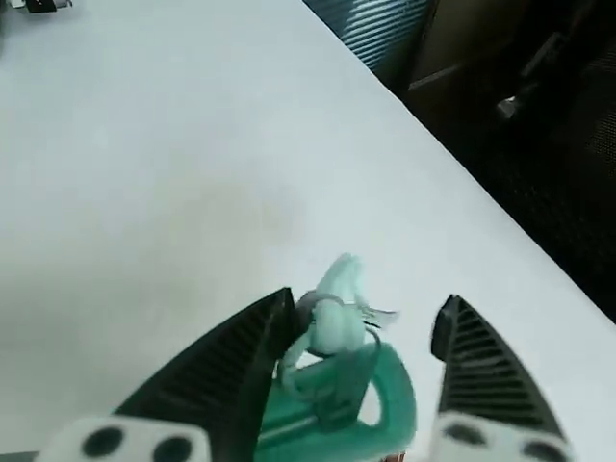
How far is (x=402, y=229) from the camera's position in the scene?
1.253ft

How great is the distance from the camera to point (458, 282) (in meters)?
0.370

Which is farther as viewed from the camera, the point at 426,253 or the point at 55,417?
the point at 426,253

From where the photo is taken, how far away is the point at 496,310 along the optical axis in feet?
1.197

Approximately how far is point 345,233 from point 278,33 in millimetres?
235

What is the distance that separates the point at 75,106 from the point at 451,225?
34.3 centimetres

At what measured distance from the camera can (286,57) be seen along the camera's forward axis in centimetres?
44.3

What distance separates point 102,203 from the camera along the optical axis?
337 mm

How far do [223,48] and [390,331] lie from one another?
0.314 metres

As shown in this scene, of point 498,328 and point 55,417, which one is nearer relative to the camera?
point 55,417

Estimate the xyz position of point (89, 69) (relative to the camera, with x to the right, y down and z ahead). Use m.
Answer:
(-0.204, -0.144, 0.389)

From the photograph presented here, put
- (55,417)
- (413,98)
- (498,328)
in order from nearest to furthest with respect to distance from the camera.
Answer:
(55,417)
(498,328)
(413,98)

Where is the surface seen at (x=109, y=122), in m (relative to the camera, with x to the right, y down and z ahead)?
(-0.177, -0.092, 0.370)

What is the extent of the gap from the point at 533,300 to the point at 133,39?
1.431 feet

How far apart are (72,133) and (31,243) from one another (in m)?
0.101

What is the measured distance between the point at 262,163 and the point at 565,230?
1.508ft

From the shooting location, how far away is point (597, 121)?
531 millimetres

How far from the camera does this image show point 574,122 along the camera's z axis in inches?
22.01

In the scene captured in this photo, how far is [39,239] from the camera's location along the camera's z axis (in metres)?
0.316

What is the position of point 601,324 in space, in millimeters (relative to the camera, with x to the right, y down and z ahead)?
(247, 81, 379)

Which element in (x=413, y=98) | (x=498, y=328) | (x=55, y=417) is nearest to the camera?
(x=55, y=417)

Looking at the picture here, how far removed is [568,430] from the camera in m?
0.333

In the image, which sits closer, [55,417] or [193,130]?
[55,417]
